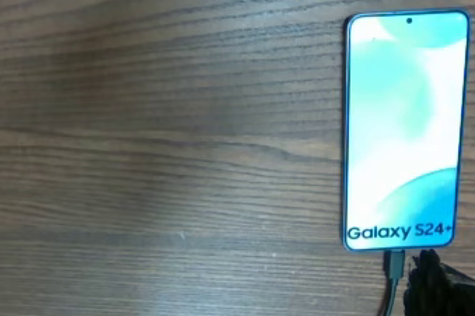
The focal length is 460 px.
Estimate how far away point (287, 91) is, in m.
0.291
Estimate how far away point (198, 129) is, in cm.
29.6
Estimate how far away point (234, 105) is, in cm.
29.3
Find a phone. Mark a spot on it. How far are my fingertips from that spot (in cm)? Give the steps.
Where the fingertips would meet: at (194, 282), depth ~ 9.5 cm
Phone: at (404, 45), depth ~ 27.7 cm
Ahead = object depth - fingertip depth = 27.7 - 9.5 = 18.2 cm
Right of the fingertips ~ 12.6 cm
Down from the fingertips ~ -8.0 cm
Straight-line distance = sqrt(ahead**2 + right**2 + down**2) = sqrt(18.2**2 + 12.6**2 + (-8.0)**2) = 23.5 cm
